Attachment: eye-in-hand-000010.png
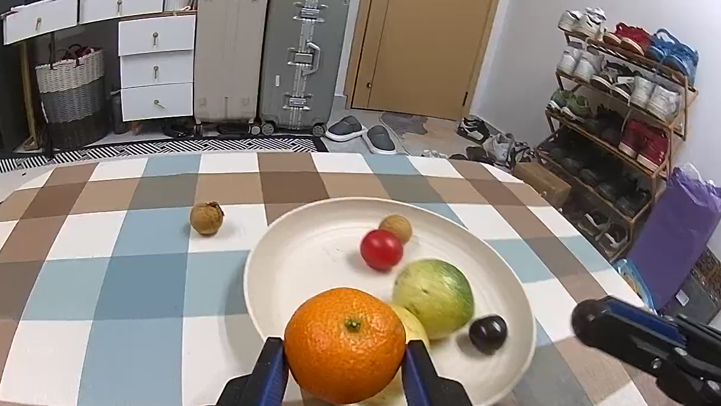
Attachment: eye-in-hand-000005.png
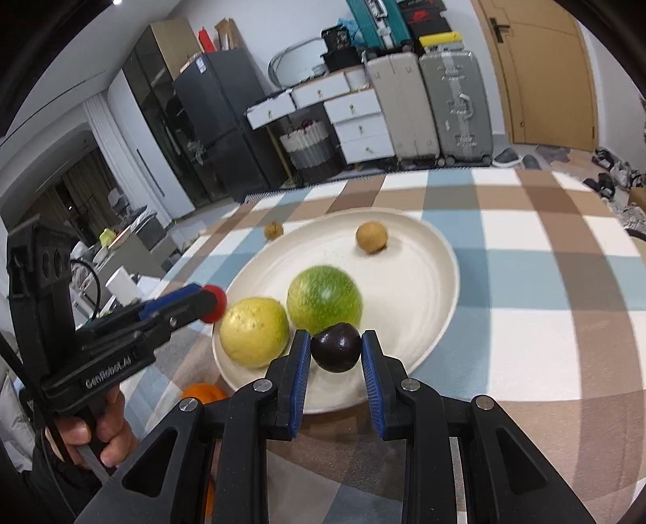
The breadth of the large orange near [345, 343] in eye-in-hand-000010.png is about 3.9 centimeters.
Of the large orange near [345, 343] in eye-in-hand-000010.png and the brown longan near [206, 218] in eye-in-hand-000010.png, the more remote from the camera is the brown longan.
